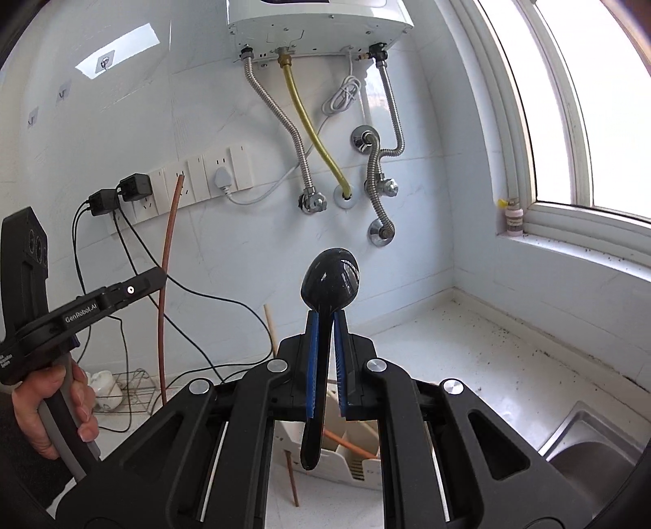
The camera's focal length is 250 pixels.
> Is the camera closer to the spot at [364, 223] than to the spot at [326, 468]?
no
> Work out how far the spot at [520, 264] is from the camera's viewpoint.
about 406 millimetres
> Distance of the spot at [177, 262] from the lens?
about 451 millimetres
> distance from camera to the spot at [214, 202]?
about 445 millimetres
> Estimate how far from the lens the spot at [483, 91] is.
about 380 millimetres
